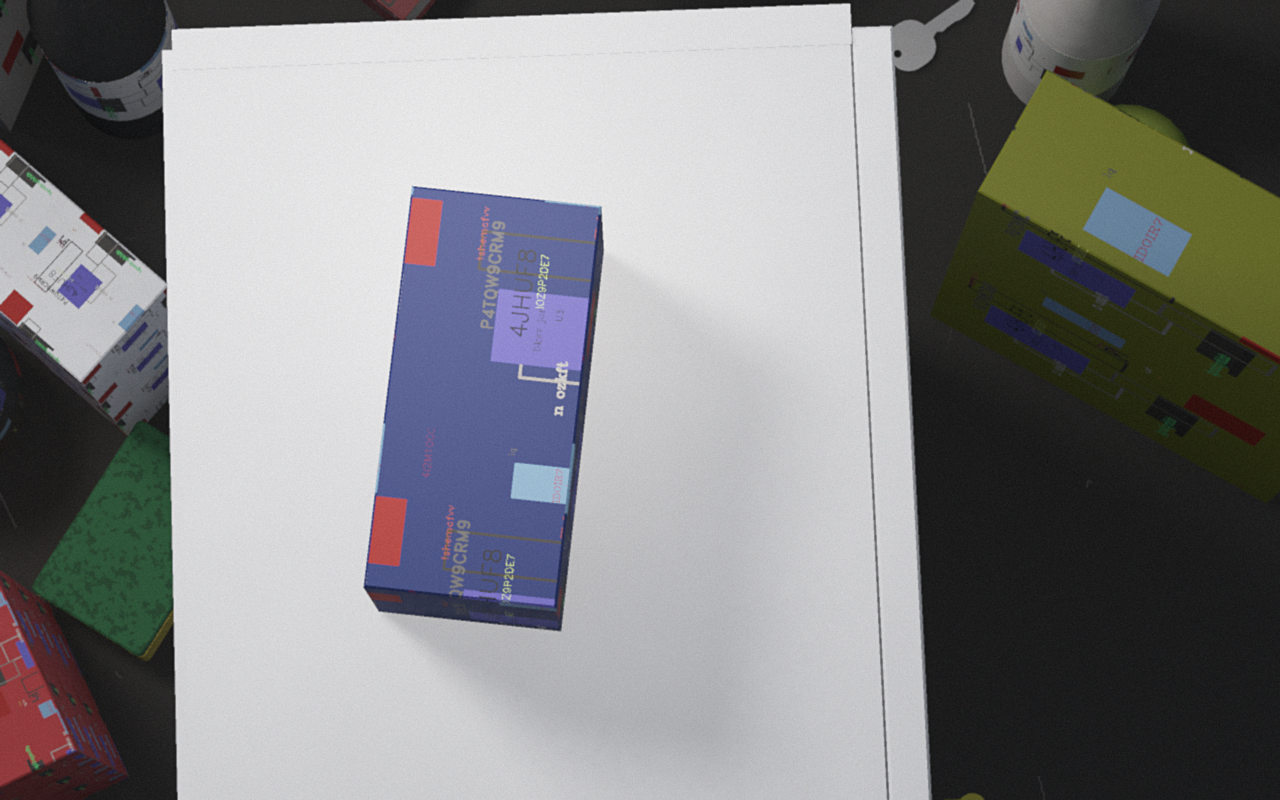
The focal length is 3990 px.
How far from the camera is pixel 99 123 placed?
1893 mm

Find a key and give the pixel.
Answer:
[921, 37]

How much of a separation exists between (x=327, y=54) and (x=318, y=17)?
0.558 meters

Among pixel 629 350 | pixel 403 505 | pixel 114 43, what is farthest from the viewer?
pixel 114 43

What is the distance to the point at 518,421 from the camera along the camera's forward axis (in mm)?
1275

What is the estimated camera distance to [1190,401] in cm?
176.8

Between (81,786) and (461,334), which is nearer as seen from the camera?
(461,334)

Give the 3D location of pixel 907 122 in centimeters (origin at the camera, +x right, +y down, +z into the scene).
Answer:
(12.8, -13.3, 191.4)

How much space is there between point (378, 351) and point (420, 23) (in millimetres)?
115

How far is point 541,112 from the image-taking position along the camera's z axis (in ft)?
4.488

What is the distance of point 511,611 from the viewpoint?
1.291m

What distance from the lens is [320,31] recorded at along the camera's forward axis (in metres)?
1.372

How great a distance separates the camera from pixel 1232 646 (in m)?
1.874

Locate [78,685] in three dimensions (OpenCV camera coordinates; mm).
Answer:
(-258, 131, 1832)

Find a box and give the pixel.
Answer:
(485, 408)

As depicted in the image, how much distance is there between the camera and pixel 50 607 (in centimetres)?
187.6

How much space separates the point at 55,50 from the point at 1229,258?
1.744 feet

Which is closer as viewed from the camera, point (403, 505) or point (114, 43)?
point (403, 505)

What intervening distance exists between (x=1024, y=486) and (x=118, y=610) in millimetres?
429
